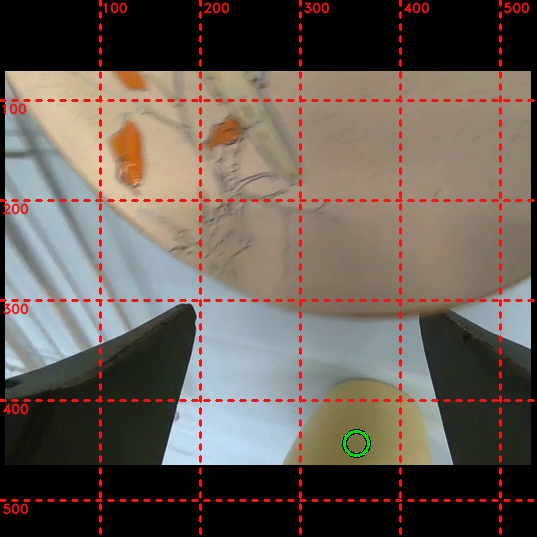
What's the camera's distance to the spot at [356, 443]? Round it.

7 in, roughly.

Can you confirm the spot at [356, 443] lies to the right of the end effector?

Yes.

